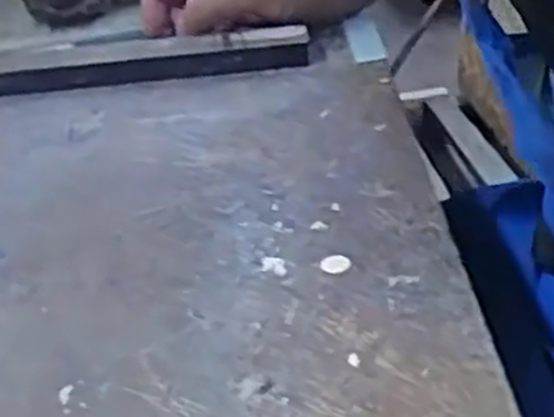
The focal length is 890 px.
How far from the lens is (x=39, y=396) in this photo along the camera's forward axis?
329mm

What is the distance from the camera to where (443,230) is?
0.385m

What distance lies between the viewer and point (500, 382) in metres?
0.312

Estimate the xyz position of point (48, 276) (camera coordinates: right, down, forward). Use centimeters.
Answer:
(-9.7, 2.9, 38.3)

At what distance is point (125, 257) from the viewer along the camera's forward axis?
0.385 metres

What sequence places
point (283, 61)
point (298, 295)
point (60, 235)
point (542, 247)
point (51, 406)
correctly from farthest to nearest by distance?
point (283, 61) > point (542, 247) > point (60, 235) > point (298, 295) > point (51, 406)

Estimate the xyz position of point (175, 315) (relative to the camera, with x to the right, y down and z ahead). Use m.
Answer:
(-0.040, 0.043, 0.359)

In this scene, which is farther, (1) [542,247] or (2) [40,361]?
(1) [542,247]

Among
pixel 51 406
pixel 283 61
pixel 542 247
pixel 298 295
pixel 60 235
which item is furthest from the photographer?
pixel 283 61

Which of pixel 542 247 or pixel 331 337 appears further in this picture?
pixel 542 247

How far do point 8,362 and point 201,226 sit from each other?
102mm

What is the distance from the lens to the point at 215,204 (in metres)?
0.412

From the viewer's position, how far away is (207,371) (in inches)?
12.98

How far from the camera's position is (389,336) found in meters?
0.337

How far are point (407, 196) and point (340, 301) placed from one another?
0.250 feet

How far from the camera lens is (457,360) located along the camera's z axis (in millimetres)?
322

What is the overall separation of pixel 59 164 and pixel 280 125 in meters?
0.115

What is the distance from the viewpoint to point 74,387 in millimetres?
330

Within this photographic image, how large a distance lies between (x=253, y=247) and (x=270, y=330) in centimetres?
5.3

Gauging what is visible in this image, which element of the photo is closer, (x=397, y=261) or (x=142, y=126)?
(x=397, y=261)

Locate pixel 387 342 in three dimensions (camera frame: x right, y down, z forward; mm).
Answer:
(42, 51, 334)

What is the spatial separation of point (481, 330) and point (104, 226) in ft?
0.570

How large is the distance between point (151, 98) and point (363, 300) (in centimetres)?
21.5
